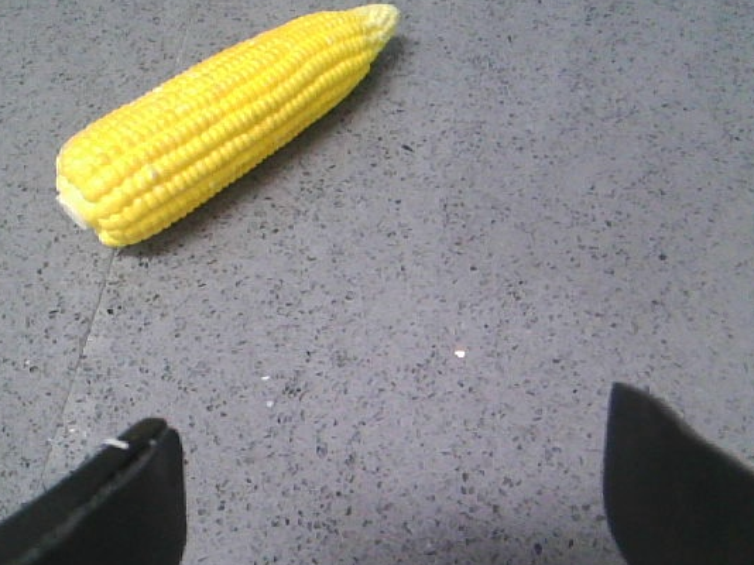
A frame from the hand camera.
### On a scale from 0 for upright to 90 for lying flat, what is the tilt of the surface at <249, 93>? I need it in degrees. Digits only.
61

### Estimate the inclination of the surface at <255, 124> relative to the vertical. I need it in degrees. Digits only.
27

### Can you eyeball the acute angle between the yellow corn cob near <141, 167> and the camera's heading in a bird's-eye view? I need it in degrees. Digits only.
43

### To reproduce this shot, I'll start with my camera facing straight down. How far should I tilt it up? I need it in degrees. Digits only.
32

